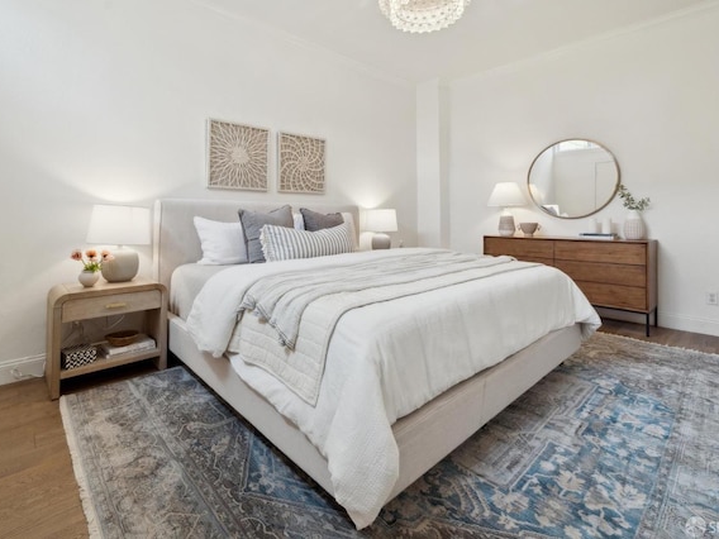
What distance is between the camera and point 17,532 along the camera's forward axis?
121 cm

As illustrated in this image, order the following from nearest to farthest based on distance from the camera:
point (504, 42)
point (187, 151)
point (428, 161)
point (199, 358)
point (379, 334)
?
1. point (379, 334)
2. point (199, 358)
3. point (187, 151)
4. point (504, 42)
5. point (428, 161)

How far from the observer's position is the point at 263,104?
3361mm

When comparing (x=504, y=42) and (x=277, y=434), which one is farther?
(x=504, y=42)

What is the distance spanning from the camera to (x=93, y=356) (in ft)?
7.34

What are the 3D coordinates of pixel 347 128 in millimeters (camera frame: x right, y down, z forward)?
(-130, -1543, 4093)

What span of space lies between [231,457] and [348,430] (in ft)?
2.50

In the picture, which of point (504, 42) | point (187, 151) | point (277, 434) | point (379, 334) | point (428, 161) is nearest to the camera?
point (379, 334)

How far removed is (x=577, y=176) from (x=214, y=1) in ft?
11.9

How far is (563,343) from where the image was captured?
7.41 ft

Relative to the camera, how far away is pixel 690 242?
3.17m

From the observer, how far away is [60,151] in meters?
2.39

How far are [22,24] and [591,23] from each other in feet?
13.9

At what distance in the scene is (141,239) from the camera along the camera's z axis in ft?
7.83

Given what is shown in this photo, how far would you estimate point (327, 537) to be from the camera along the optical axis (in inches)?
46.4

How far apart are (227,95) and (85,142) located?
113 cm

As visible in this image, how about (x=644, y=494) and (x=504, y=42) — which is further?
(x=504, y=42)

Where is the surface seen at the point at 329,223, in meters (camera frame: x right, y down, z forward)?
(-0.25, -0.39, 3.17)

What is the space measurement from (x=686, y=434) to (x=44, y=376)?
355cm

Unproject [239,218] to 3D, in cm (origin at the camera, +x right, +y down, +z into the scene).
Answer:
(-90, -39, 283)

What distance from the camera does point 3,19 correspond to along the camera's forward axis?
2182 millimetres

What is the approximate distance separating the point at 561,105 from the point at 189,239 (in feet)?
12.6
